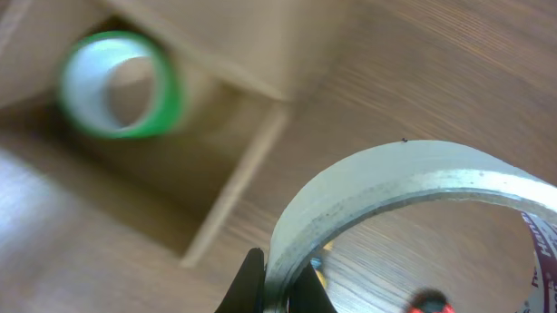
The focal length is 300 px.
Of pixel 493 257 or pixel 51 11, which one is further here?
pixel 493 257

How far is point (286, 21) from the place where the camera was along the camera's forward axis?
0.293 m

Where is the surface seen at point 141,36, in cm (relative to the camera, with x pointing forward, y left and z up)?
(29.6, 13.9, 12.1)

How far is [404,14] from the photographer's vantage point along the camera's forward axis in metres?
0.290

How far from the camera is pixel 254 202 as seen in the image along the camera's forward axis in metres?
0.300

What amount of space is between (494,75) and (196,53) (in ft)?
0.985

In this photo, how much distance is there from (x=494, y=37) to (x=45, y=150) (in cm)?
44.3

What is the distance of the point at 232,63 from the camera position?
0.968ft

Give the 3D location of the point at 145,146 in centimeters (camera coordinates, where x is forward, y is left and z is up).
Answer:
(29.9, 13.5, 1.0)

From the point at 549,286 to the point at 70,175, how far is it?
36.0cm

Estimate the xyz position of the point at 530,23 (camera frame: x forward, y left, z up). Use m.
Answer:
(0.289, -0.250, 0.132)

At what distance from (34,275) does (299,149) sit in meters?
0.306

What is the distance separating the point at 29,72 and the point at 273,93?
20.2cm

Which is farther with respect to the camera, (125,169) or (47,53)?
(125,169)

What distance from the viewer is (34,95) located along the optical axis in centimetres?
24.4

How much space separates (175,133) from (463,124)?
0.290 metres

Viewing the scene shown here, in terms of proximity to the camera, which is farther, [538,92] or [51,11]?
[538,92]

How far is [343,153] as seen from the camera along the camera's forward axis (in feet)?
0.973

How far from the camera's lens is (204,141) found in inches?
11.75

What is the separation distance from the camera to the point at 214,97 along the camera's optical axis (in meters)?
0.297

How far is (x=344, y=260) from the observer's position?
300 millimetres
